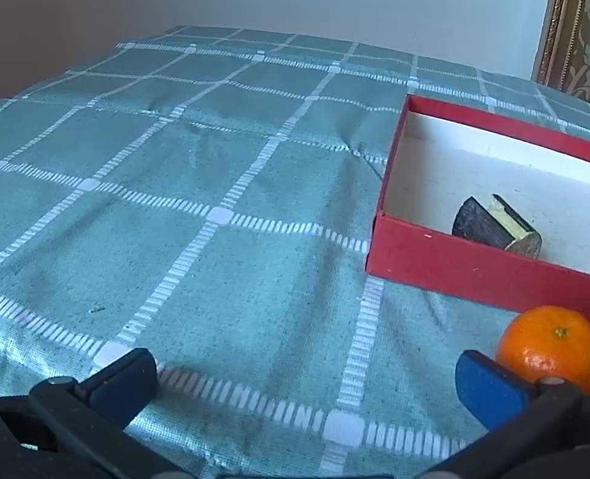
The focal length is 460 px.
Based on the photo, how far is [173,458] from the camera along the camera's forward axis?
13.1 cm

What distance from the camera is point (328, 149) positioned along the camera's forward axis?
31.7 cm

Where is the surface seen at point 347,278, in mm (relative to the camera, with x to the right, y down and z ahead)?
(24, 18, 211)

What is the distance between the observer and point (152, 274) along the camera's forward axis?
0.202m

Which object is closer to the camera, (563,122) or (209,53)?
(563,122)

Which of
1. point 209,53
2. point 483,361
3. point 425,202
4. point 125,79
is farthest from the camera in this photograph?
point 209,53

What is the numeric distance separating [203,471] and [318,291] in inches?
3.80

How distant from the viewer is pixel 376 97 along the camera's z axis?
42.8cm

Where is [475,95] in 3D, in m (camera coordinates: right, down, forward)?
(0.203, -0.163, 0.468)

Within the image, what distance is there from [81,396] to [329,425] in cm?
8.6

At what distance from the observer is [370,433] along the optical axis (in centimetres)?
14.5

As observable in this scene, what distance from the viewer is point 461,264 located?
7.43 inches

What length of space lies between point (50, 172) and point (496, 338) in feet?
0.920

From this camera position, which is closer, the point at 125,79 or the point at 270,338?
the point at 270,338

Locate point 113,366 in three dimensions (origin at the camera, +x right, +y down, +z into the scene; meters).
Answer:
(-0.050, 0.035, 0.115)

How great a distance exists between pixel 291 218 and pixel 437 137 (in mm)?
163

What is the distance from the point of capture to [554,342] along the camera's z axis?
139 millimetres

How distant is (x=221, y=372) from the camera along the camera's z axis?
0.162 meters

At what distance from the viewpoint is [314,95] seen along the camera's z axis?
0.412m

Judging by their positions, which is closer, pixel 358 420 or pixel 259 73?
pixel 358 420

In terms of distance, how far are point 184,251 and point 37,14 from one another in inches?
34.16

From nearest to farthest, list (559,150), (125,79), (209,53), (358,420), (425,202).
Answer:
(358,420) → (425,202) → (559,150) → (125,79) → (209,53)

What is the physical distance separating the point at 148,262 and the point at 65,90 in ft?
0.964
